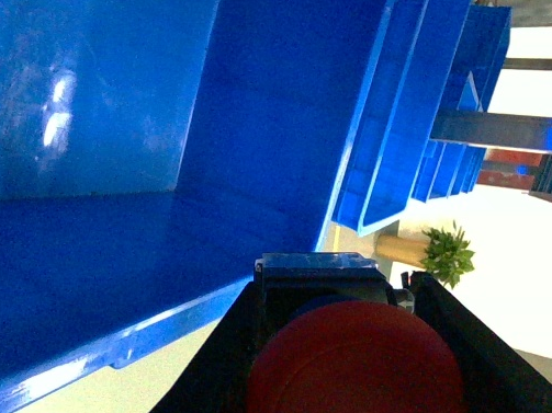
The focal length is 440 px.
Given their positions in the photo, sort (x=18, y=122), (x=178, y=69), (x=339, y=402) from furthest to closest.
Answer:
1. (x=178, y=69)
2. (x=18, y=122)
3. (x=339, y=402)

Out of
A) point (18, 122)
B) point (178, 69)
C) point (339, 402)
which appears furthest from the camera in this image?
point (178, 69)

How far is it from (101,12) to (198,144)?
13.7 cm

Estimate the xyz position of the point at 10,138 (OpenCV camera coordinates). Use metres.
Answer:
(-0.167, -0.043, 0.280)

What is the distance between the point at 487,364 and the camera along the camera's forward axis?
66 millimetres

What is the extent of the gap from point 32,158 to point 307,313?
287 millimetres

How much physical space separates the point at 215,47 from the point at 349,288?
351 mm

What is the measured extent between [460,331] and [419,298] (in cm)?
1.4

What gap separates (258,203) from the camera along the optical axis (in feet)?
1.240

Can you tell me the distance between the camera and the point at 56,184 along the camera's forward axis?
1.053 feet

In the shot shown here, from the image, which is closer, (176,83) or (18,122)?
(18,122)

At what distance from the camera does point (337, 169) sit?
34.5 centimetres

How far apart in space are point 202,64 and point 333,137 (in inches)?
6.09

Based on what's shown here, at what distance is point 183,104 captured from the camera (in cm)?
40.5

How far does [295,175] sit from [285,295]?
27.5 cm

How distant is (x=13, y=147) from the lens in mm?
284

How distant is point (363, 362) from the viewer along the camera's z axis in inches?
2.60

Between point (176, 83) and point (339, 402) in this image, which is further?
point (176, 83)

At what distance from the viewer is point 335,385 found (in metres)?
0.066

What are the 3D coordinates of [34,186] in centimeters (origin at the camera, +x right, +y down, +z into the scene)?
(-16.6, -1.4, 30.6)

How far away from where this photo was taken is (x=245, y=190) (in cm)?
38.4

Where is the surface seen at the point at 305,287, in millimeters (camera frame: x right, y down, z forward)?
(6, 17, 91)

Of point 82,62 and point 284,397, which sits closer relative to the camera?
point 284,397
